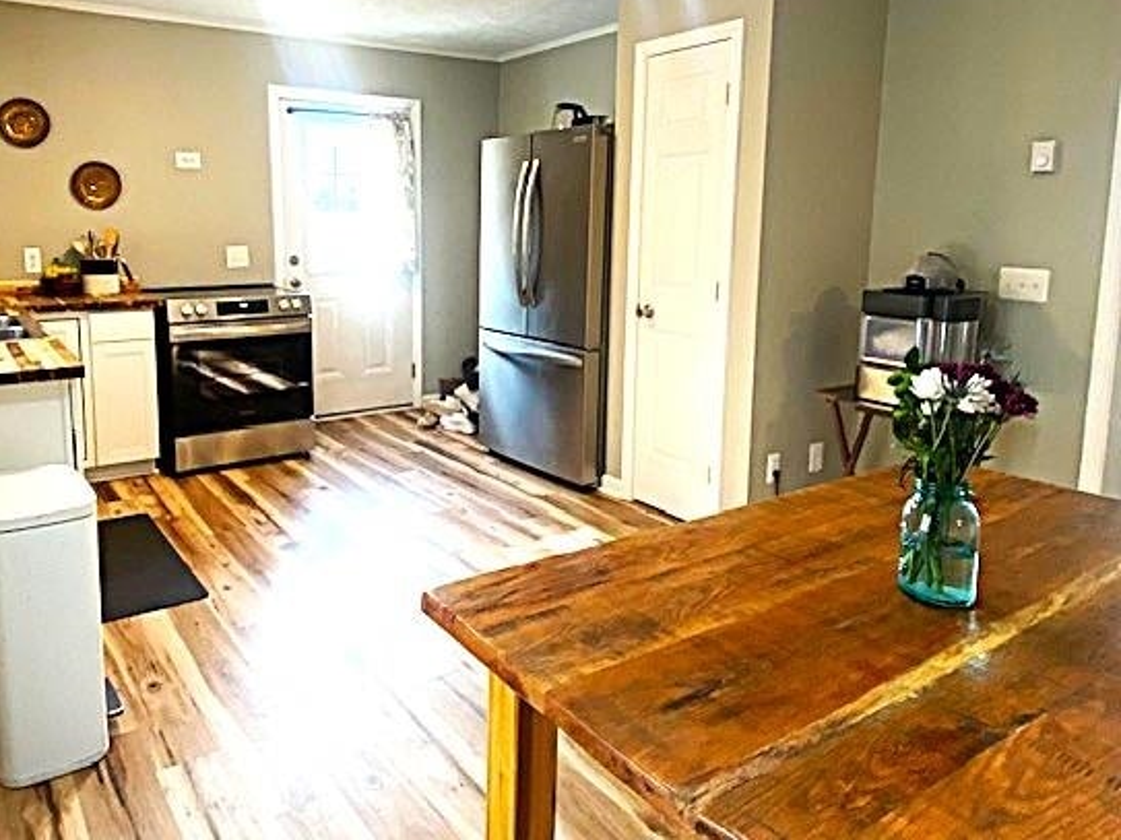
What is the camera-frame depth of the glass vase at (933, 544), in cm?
119.8
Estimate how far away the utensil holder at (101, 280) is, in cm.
436.3
